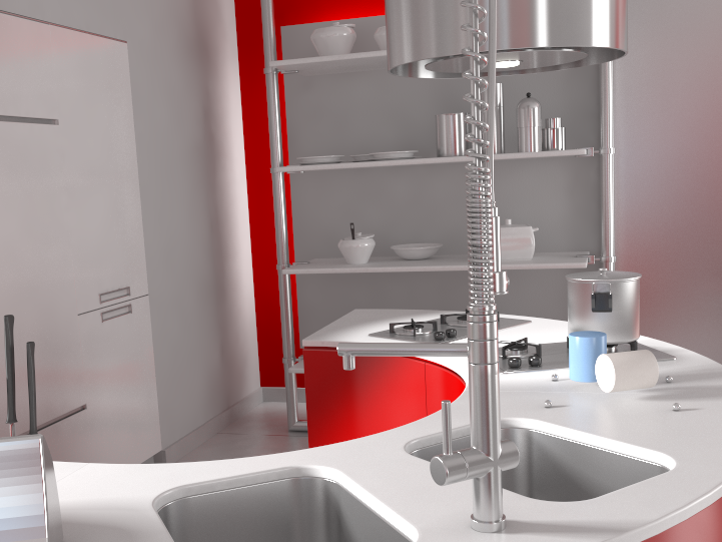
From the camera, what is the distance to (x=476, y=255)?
1.17 metres

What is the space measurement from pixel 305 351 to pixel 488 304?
1.60 m

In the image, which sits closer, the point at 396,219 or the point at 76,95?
the point at 76,95

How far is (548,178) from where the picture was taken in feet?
15.2

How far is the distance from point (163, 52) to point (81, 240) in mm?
1227

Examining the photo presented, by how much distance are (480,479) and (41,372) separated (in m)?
2.60

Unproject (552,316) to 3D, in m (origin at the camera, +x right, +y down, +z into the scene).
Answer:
(1.01, 0.24, 4.72)

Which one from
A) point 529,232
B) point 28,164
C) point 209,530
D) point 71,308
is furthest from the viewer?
point 529,232

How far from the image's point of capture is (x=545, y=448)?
1720 mm

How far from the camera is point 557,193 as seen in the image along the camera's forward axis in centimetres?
464

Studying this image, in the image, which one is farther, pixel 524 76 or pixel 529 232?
pixel 524 76

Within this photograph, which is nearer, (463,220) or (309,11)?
(463,220)

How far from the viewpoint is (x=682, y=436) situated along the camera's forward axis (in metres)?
1.59

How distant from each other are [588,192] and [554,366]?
260 cm

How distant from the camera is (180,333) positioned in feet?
14.8

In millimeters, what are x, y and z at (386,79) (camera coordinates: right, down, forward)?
(132, -1022, 4809)

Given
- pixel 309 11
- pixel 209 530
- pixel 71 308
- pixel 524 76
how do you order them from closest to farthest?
pixel 209 530 → pixel 71 308 → pixel 524 76 → pixel 309 11

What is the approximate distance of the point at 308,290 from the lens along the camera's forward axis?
5.06m

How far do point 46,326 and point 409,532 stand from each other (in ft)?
8.36

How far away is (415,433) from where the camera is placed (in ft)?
5.53

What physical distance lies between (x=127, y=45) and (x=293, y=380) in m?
1.91

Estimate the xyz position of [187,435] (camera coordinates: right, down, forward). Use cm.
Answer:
(-90, 85, 454)

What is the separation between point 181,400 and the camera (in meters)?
4.51
